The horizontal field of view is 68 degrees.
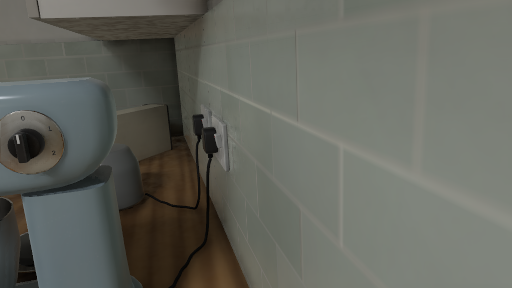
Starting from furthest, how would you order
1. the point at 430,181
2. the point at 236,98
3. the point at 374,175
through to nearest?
the point at 236,98 > the point at 374,175 > the point at 430,181

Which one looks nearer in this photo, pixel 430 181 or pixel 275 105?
pixel 430 181

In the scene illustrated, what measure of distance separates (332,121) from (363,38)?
0.211 ft

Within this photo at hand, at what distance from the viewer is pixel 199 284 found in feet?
2.059

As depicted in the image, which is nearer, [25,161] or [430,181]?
[430,181]

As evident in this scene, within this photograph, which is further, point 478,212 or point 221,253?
point 221,253

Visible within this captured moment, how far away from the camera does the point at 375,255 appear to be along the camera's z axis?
0.722 feet

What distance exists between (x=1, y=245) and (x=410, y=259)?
1.513 feet

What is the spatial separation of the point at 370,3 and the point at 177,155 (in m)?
1.297

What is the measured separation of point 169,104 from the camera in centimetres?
173.5

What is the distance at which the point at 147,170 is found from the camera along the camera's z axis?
1.269 m

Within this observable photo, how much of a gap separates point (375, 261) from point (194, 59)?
87.0 cm

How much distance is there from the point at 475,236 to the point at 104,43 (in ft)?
5.568

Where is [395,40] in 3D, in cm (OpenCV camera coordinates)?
(6.6, -4.9, 18.0)

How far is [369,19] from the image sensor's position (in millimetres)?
199

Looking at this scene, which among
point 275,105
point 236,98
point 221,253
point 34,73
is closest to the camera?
point 275,105

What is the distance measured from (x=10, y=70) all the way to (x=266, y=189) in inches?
60.32

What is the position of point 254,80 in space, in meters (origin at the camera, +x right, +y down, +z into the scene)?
(-0.002, -0.073, 0.438)

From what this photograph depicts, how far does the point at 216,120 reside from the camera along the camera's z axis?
2.278 feet

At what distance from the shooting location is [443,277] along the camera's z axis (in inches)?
6.55

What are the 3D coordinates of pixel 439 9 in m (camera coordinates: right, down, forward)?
(0.073, -0.054, 0.151)

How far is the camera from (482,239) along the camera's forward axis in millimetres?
143

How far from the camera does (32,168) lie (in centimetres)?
40.7
